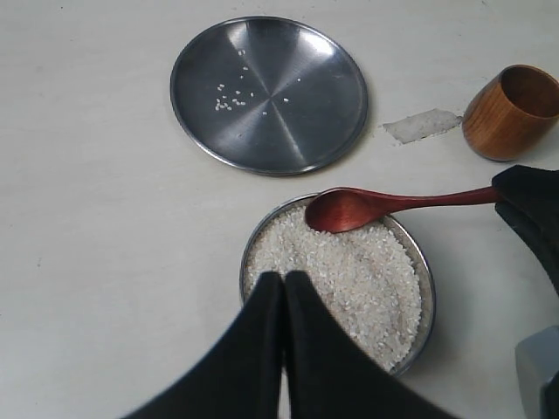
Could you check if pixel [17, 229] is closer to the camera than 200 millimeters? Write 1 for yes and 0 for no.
0

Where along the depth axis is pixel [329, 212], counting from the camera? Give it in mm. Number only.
330

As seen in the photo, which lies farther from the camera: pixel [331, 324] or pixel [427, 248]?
pixel [427, 248]

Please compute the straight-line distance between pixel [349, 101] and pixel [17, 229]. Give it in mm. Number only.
328

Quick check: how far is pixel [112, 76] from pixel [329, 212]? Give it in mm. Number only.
267

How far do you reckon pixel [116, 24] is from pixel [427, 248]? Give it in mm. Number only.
397

